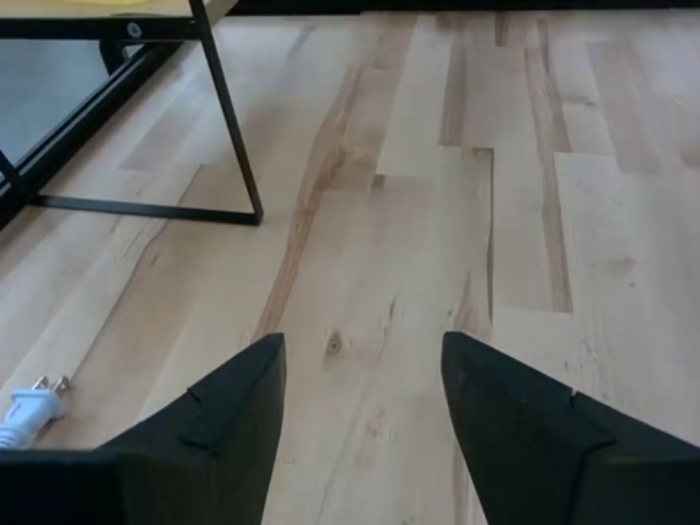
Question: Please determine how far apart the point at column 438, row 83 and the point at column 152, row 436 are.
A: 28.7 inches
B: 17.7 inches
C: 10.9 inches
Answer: B

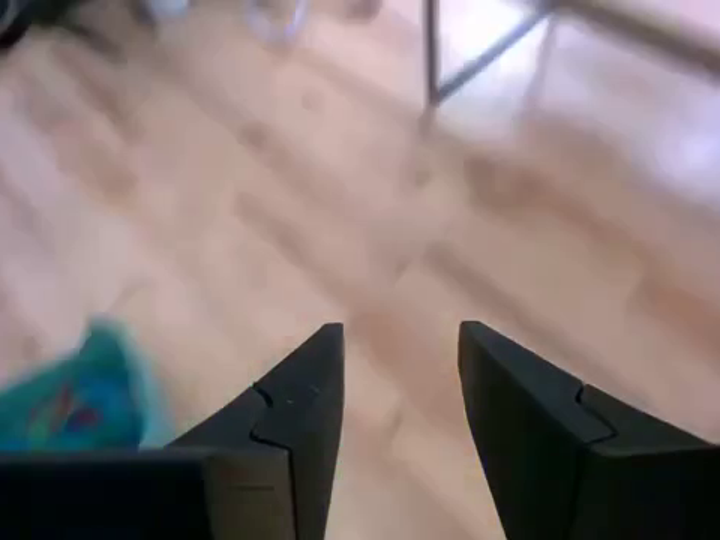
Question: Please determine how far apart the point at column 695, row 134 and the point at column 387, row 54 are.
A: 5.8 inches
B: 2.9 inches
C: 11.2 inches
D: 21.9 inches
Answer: C

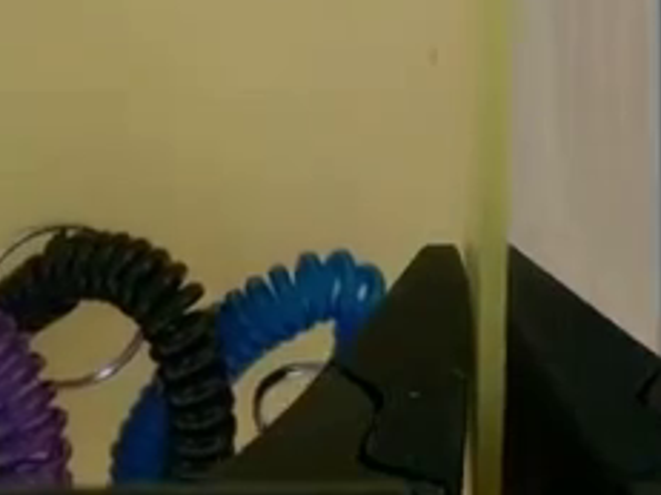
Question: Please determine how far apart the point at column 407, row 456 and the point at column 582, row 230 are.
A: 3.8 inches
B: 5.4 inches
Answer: B

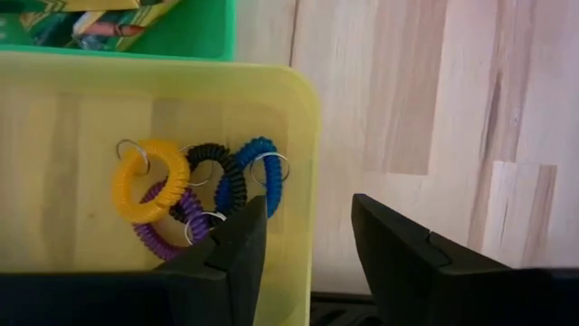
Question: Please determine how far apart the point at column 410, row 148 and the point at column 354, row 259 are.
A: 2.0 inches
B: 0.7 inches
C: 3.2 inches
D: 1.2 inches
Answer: C

